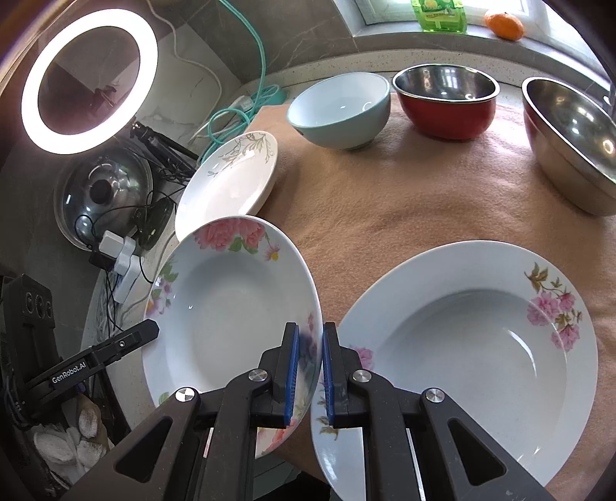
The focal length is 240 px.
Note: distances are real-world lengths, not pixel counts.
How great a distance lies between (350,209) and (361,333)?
0.366 feet

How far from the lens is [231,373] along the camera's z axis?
15.6cm

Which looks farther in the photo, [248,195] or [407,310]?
[248,195]

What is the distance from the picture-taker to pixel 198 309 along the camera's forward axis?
18.7cm

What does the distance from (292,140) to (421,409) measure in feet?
1.039

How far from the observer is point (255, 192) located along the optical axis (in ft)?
0.889

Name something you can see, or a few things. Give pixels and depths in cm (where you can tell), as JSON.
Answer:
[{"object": "pot lid", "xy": [103, 192]}, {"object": "steel bowl", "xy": [569, 146]}, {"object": "light blue bowl", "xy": [342, 112], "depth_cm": 22.0}, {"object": "red bowl", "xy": [446, 103], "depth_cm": 13.3}, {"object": "orange", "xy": [504, 23]}, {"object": "ring light", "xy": [89, 80]}]

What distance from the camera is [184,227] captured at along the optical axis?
0.293 m

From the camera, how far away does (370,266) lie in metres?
0.181

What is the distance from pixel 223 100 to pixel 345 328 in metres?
0.639

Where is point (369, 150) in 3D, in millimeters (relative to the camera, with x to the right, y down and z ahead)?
(62, -121, 219)

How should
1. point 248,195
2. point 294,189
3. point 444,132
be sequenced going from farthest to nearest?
point 248,195 > point 294,189 > point 444,132

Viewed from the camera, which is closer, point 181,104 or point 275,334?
point 275,334

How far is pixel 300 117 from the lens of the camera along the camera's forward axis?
21.7 cm

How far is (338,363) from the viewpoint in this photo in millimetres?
86

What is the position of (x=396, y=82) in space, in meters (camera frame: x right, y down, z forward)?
(0.087, -0.186, 0.173)

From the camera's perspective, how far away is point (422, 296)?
0.134 meters

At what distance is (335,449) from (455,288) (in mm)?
127
